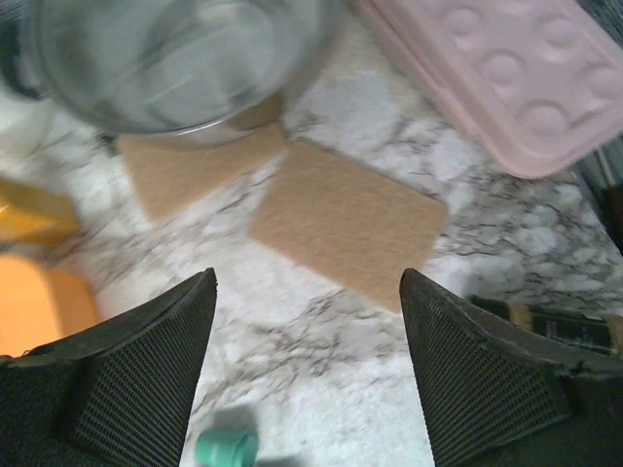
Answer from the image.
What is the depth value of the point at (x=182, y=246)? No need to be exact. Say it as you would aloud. fourteen inches
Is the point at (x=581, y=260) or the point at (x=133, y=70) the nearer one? the point at (x=581, y=260)
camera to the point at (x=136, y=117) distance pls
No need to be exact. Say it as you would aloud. fourteen inches
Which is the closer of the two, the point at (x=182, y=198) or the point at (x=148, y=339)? the point at (x=148, y=339)
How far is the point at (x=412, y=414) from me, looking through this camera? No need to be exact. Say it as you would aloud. twelve inches
